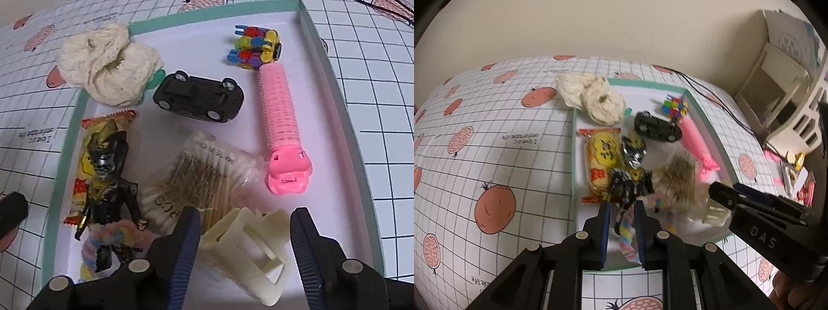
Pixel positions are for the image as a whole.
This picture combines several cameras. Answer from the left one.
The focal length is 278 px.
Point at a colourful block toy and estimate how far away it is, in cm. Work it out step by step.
Location: (256, 46)
Edges: (233, 44), (281, 53)
Size in pixels = √((281 - 233)² + (53 - 44)²) = 49 px
Physical size ≈ 4.2 cm
Depth = focal length · physical size / size in pixels = 278 · 4.2 / 49 = 23.8 cm
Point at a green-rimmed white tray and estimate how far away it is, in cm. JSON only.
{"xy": [329, 80], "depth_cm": 21.8}
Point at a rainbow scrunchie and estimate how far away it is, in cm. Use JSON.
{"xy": [105, 242], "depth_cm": 14.5}
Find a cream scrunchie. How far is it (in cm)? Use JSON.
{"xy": [110, 68], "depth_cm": 22.8}
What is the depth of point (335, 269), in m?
0.078
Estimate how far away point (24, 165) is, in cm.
23.8
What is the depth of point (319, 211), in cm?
18.4
